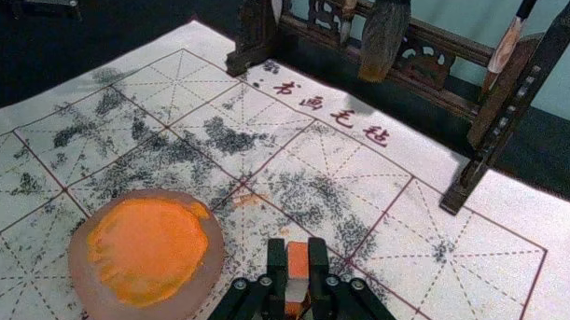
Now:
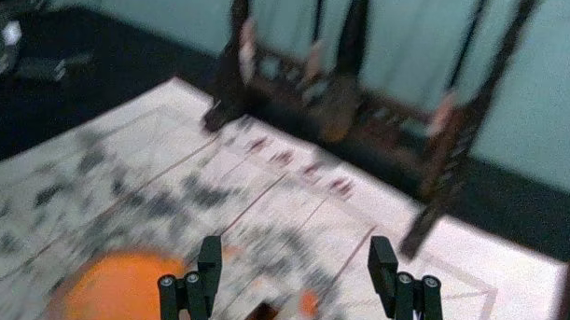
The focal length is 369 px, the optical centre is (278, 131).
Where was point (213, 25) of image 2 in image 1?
out of view
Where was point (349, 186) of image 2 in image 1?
[384, 135]
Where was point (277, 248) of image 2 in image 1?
[307, 197]
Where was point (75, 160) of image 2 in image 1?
[93, 101]
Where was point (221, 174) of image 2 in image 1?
[246, 119]
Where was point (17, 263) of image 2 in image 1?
[38, 203]
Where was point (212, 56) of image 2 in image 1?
out of view
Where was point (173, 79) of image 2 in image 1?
[195, 20]
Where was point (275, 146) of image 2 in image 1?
[303, 92]
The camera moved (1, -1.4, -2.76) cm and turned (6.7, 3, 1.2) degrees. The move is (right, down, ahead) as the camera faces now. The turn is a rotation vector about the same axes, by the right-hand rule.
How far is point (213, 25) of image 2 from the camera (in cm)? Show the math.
Match in image 1: out of view, so can't triangulate
Estimated depth ≈ 57.3 cm
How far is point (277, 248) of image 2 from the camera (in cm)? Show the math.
Match in image 1: (307, 197)
Lens distortion: small
With the camera's turn undone = (307, 197) rotated by (-6.7, -3, -1.2) degrees = (290, 242)
Shift in x = 290 - 277 = 13 px
Pixels from centre = 290 - 278 = 12 px
Depth = (focal length × move right - pixels from centre × move ahead) / shift = (369 × 1 - 12 × (-2.76)) / 13 = (369 - (-33.12)) / 13 = 402.12 / 13 = 30.9 cm
